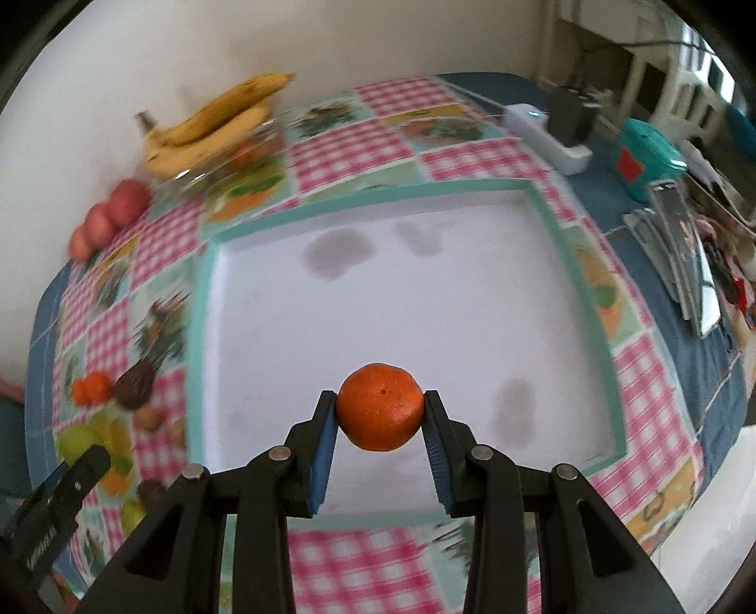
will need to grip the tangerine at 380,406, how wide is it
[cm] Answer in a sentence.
From the image, the width of the tangerine at 380,406 is estimated at 3.4cm.
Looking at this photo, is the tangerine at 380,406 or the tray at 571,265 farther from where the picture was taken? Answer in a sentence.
Of the tangerine at 380,406 and the tray at 571,265, the one sitting further away is the tray.
